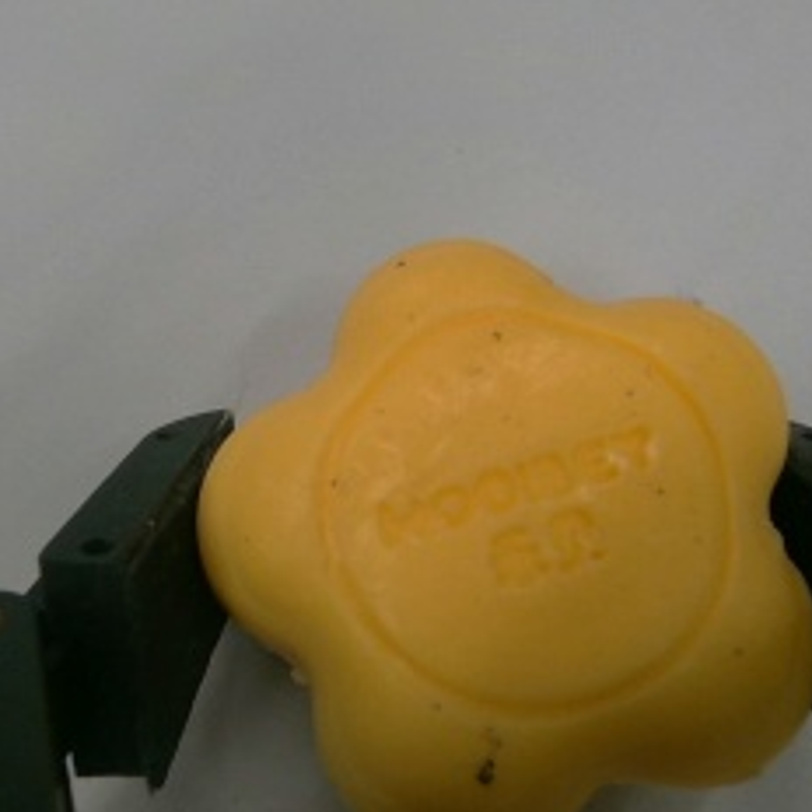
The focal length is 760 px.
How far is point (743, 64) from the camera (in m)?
0.13
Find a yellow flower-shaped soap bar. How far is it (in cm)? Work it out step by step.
Location: (488, 537)
Opposite edges: (213, 581), (767, 498)
Span in pixels = √((767 − 213)² + (581 − 498)²) = 560 px
Physical span ≈ 5.3 cm
Depth = focal length × physical span / span in pixels = 760 × 5.3 / 560 = 7.2 cm
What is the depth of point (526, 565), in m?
0.07
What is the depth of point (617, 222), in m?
0.12
